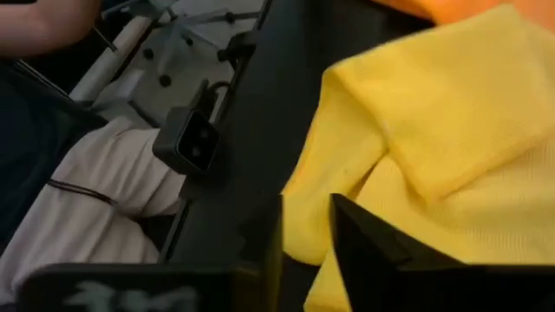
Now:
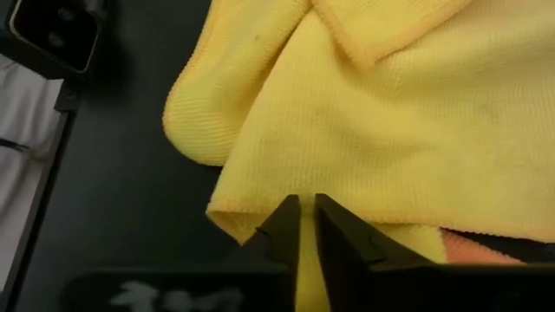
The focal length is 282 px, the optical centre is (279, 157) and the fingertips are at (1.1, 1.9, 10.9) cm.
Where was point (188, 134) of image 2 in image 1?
[292, 239]
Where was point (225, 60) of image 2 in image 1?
[320, 186]
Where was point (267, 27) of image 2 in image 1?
[354, 167]
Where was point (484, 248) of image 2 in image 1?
out of view
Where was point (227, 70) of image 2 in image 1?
[322, 194]
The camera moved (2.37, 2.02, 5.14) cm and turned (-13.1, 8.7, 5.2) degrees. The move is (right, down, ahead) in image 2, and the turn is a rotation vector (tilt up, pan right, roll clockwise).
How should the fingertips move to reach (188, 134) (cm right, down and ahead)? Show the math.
In image 1: (292, 239)
Lens distortion: small
With the camera's turn undone = (292, 239) rotated by (13.1, -8.7, -5.2) degrees = (254, 173)
Disparity in x = 254 - 188 = 66 px
Pixels from centre = 254 - 279 = -25 px
Depth = (focal length * move right - pixels from centre * move ahead) / disparity = (282 * 2.37 - (-25) * 5.14) / 66 = (668.34 - (-128.5)) / 66 = 796.84 / 66 = 12.1 cm
Right of the camera = (x - centre x) * depth / focal length = (188 - 279) * 12.1 / 282 = -3.9 cm
Down from the camera = (y - centre y) * depth / focal length = (134 - 157) * 12.1 / 282 = -1.0 cm
From the fingertips = (right, down, depth) - fingertips = (-3.9, -1.0, 12.1) - (1.1, 1.9, 10.9) = (-5.0, -2.9, 1.2) cm
Would the fingertips close on that exact spot? no
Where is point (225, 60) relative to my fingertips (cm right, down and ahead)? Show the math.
In image 1: (320, 186)
Lens distortion: small
With the camera's turn undone = (320, 186) rotated by (13.1, -8.7, -5.2) degrees = (276, 119)
Disparity in y = 119 - 60 = 59 px
Pixels from centre = 119 - 157 = -38 px
Depth = (focal length * move down - pixels from centre * move ahead) / disparity = (282 * 2.02 - (-38) * 5.14) / 59 = (569.64 - (-195.32)) / 59 = 764.96 / 59 = 13.0 cm
Right of the camera = (x - centre x) * depth / focal length = (225 - 279) * 13.0 / 282 = -2.5 cm
Down from the camera = (y - centre y) * depth / focal length = (60 - 157) * 13.0 / 282 = -4.5 cm
From the fingertips = (right, down, depth) - fingertips = (-2.5, -4.5, 13.0) - (1.1, 1.9, 10.9) = (-3.6, -6.4, 2.1) cm
Would the fingertips close on that exact spot? no
